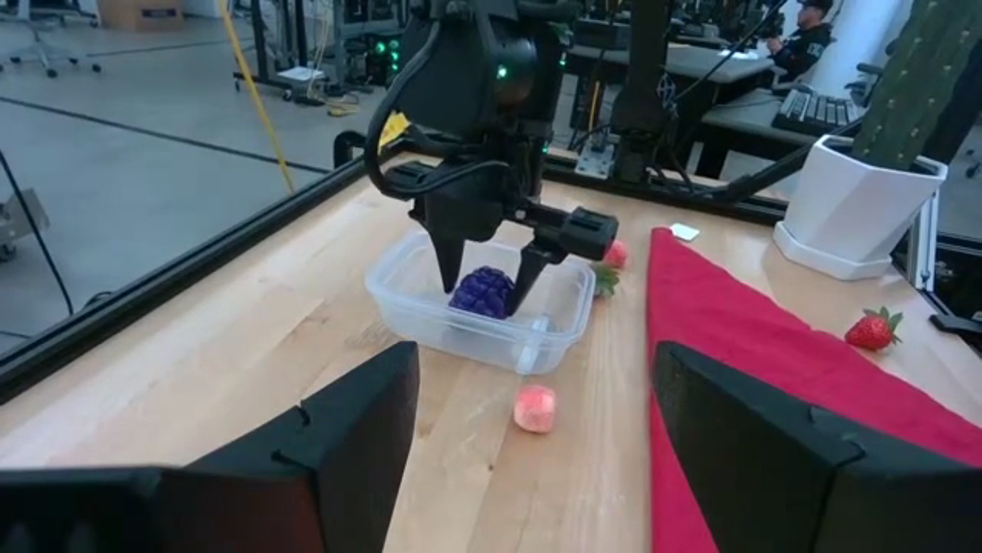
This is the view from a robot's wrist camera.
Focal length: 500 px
- Quick one: the pink fruit located at (537, 398) narrower than 4.6 cm? Return a boolean.
- True
- in this photo, which way does the pink fruit located at (537, 398) have to slide to end up at the small red strawberry located at (870, 335): right or left?
- Right.
- Which direction in the image, down or up, should the pink fruit located at (537, 398) be moved toward the purple fruit located at (485, 286)?
- Up.
- For the purple fruit located at (485, 286) to end up at the small red strawberry located at (870, 335), does it shift right or left?
- Right.
